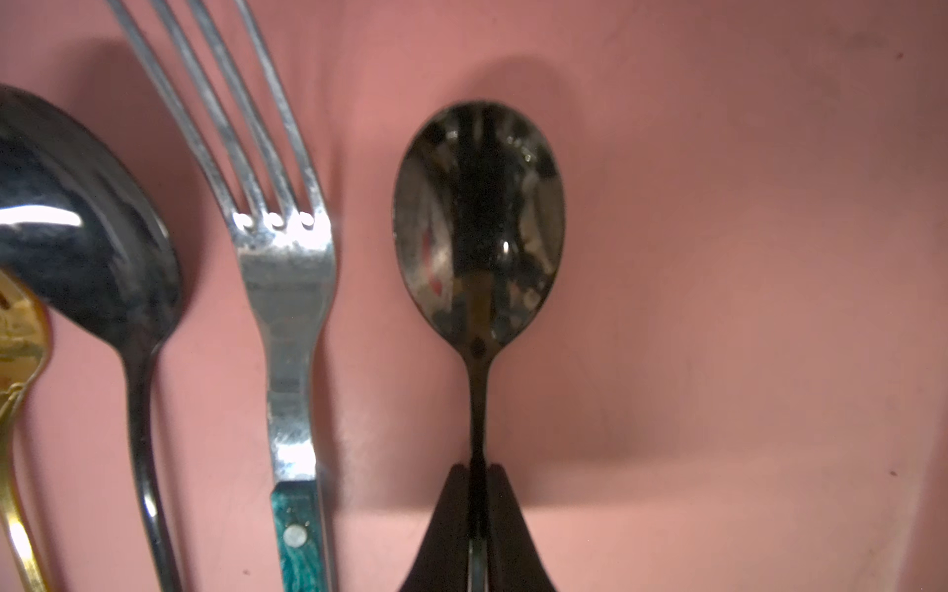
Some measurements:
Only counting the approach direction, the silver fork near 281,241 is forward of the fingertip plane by 0.02 metres.
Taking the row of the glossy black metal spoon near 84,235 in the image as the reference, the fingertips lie below it.
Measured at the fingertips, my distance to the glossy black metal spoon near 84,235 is 0.10 metres.
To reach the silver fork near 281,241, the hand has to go left.
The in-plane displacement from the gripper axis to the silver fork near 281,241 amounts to 0.05 metres left and 0.06 metres up.
